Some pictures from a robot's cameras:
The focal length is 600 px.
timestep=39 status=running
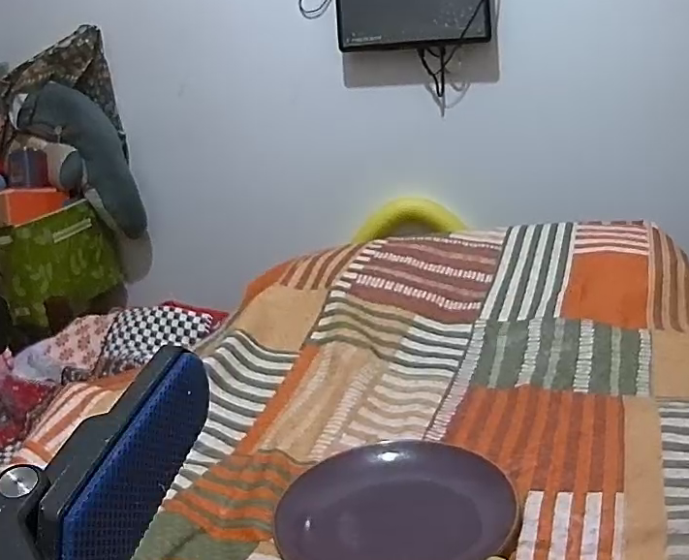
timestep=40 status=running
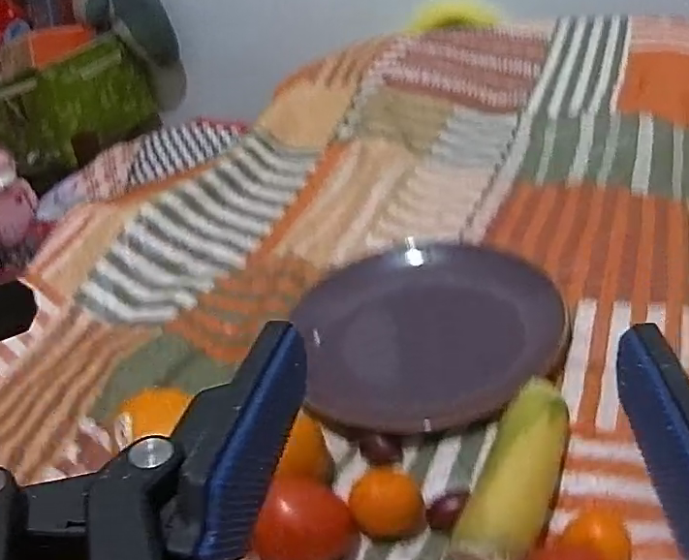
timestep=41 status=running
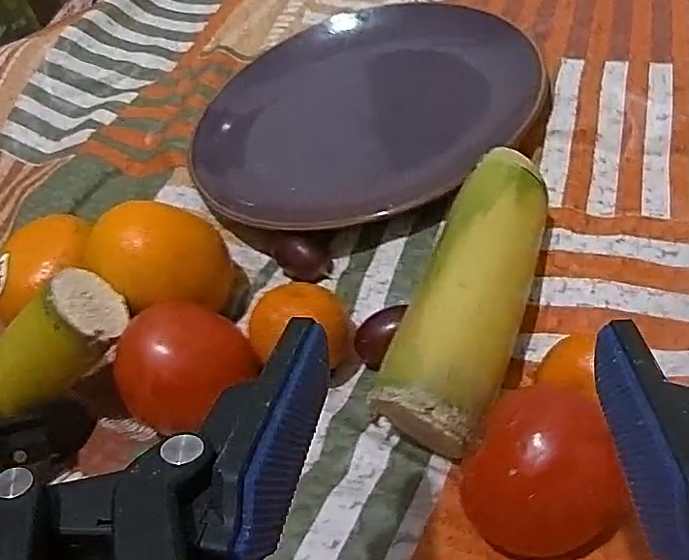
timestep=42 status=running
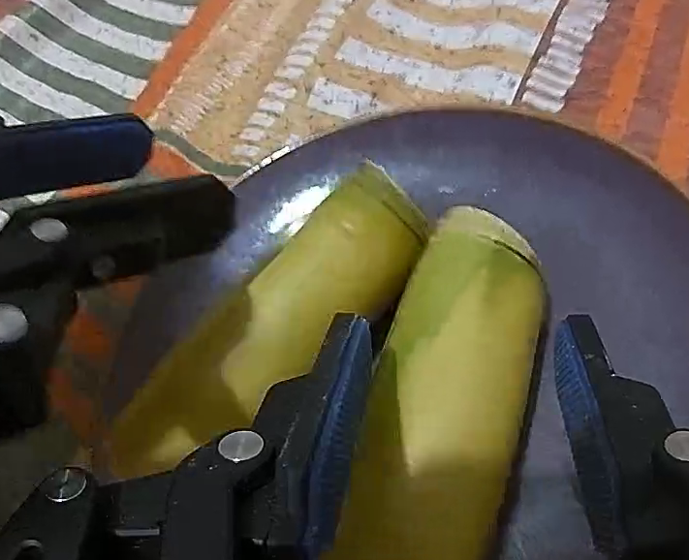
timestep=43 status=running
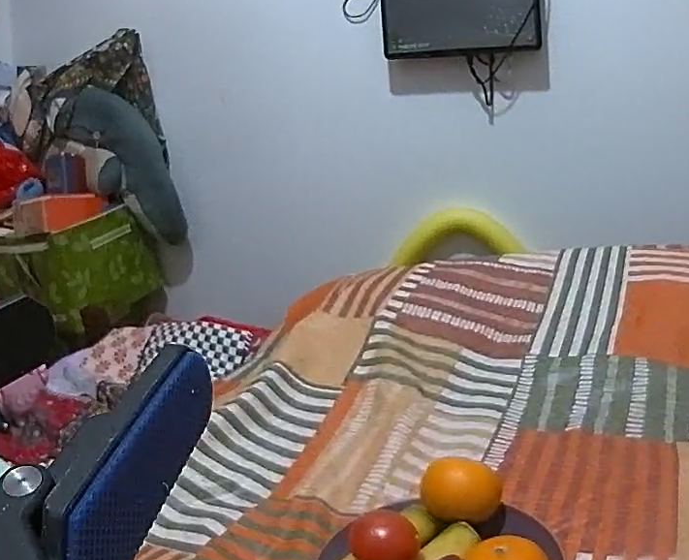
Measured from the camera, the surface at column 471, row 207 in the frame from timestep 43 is 155 cm away.
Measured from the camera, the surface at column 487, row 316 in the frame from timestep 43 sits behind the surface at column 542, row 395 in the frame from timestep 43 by 13 cm.
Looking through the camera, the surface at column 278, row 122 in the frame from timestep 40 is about 69 cm away.
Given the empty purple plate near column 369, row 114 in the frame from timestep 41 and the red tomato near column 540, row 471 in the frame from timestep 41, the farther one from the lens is the empty purple plate.
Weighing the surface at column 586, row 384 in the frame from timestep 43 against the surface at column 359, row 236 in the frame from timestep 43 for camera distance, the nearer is the surface at column 586, row 384 in the frame from timestep 43.
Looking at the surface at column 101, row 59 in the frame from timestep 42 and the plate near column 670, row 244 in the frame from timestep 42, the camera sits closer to the plate near column 670, row 244 in the frame from timestep 42.
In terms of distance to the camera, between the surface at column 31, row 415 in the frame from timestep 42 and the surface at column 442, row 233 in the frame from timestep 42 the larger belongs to the surface at column 442, row 233 in the frame from timestep 42.
